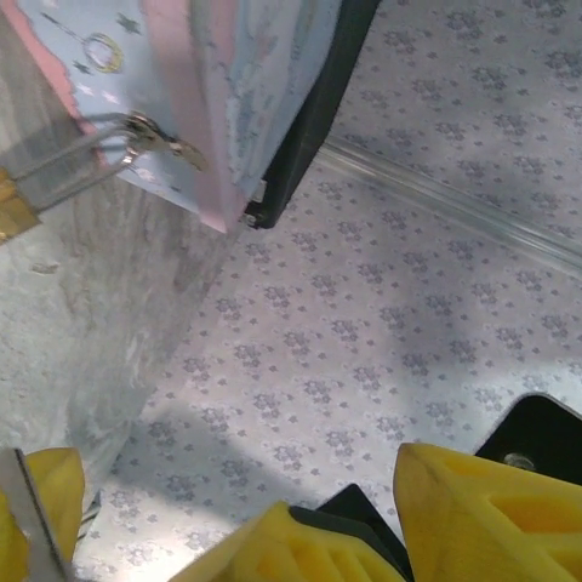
Sliding the pale blue tin at [247, 74] over to the key at [26, 515] would move it in the image in this vertical direction: down.
Direction to move the gripper sideways, toward the key at [26, 515]: left.
In this photo, the way the pale blue tin at [247, 74] must go, left or right, to reach the key at [26, 515] is left.
Pushing the pale blue tin at [247, 74] to the key at [26, 515] moves it, in depth from the camera, closer
